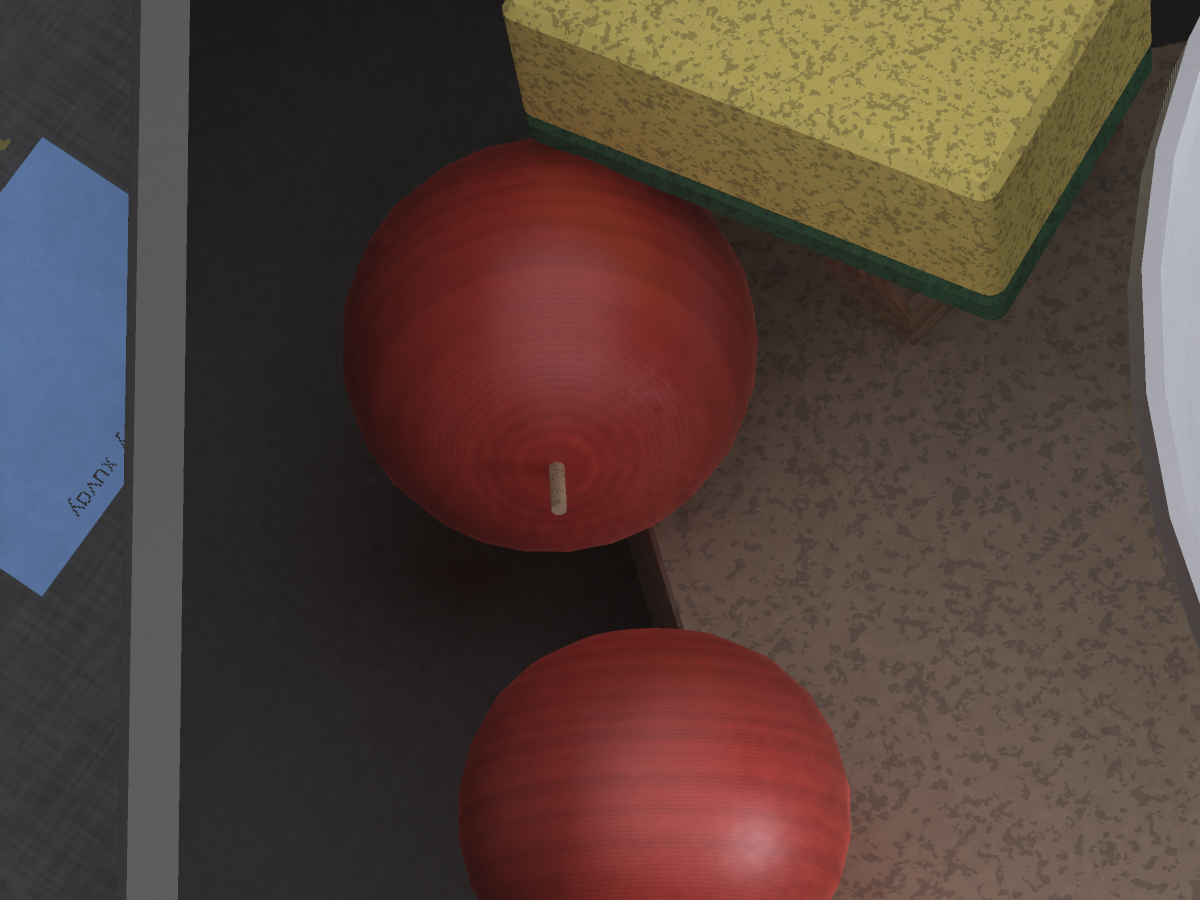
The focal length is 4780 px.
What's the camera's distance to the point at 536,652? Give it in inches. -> Approx. 33.8 in
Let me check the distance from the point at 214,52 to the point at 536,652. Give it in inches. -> Approx. 5.0 in
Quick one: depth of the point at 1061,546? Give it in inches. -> Approx. 31.4 in
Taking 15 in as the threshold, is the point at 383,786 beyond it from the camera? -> Yes
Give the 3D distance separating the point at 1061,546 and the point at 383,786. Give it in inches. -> Approx. 5.3 in
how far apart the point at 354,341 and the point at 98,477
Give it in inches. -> Approx. 4.0 in
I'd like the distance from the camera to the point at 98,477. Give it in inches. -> Approx. 33.9 in
